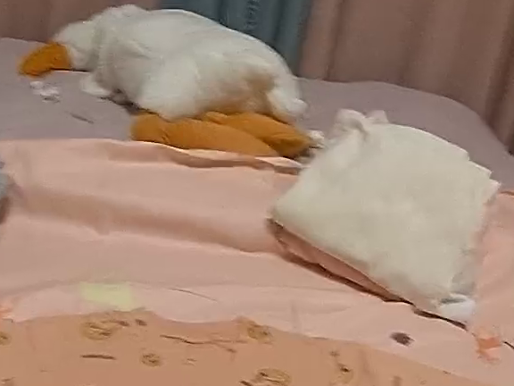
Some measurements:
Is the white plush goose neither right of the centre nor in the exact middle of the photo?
yes

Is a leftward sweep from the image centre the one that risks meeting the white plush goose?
yes

